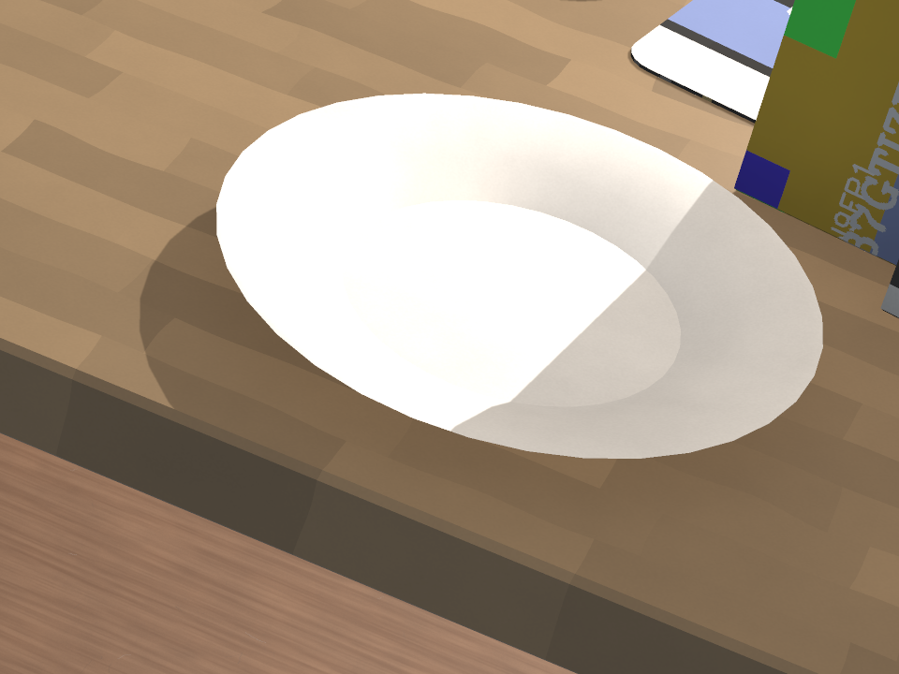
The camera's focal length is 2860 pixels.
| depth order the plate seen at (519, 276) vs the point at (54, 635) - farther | the point at (54, 635) |
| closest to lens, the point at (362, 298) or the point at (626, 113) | the point at (362, 298) |
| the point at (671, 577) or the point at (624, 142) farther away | the point at (624, 142) |
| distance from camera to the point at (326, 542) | 0.707 meters |
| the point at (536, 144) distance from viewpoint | 0.821 meters |
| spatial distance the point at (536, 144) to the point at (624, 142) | 0.026 meters |
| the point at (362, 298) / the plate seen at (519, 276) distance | 0.049 meters |
